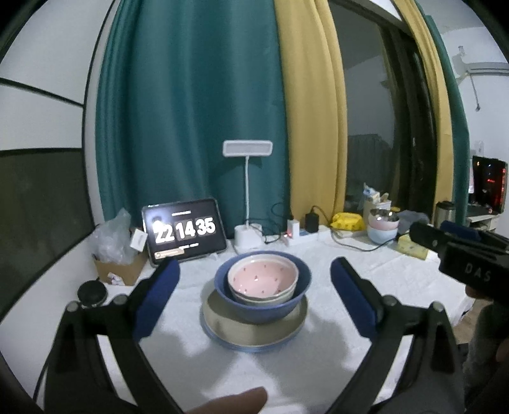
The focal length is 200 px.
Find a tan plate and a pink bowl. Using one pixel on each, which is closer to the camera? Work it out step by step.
Tan plate: at (221, 324), depth ≈ 30.8 cm
Pink bowl: at (258, 276), depth ≈ 37.3 cm
Compare the depths: 30.8 < 37.3
Closer to the camera: tan plate
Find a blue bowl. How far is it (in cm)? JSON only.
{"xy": [251, 314], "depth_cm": 26.3}
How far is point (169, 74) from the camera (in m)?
0.493
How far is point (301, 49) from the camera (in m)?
0.514
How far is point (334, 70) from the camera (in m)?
0.543
